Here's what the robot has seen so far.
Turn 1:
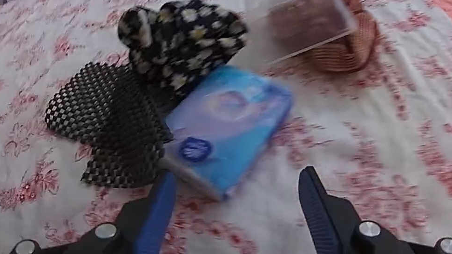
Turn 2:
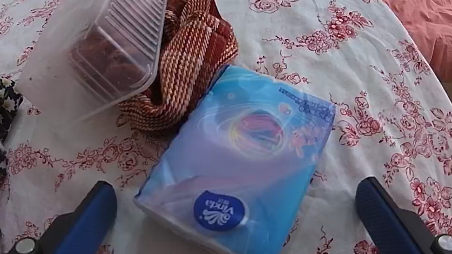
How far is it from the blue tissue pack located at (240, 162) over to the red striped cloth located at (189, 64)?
around 4.8 centimetres
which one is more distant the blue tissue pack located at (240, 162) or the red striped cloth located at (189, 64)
the red striped cloth
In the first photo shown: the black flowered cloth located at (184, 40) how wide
around 6.5 centimetres
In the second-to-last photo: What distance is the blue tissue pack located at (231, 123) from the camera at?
around 14.8 centimetres
